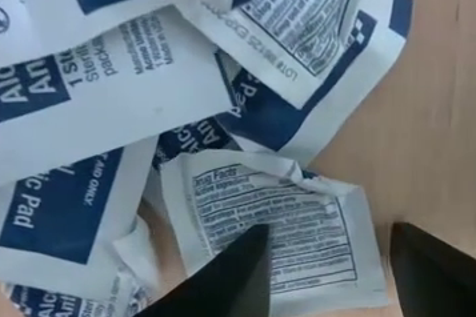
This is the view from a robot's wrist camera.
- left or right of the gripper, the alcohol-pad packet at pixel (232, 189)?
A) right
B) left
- B
